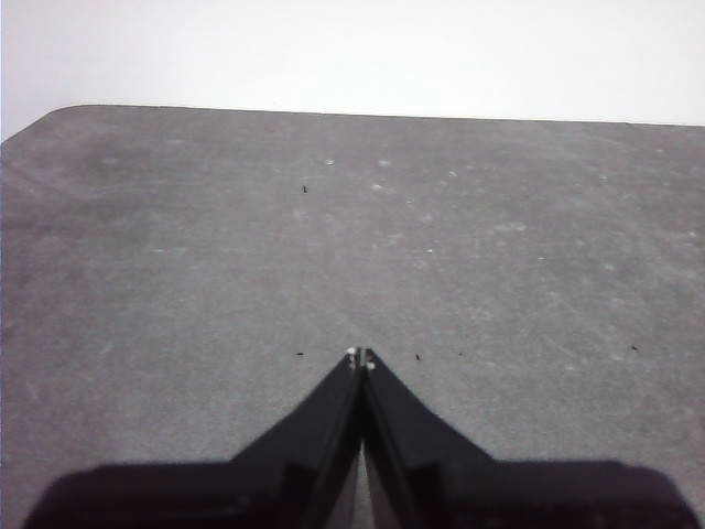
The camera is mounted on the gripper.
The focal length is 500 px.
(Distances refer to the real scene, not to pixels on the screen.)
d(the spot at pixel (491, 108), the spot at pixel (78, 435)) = 69.3 cm
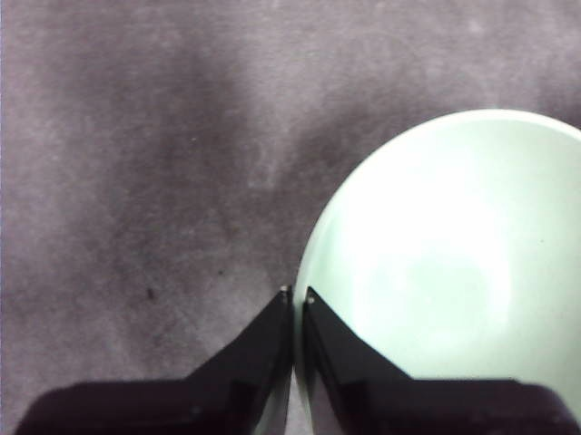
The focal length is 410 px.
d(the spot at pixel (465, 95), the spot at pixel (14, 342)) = 24.0 cm
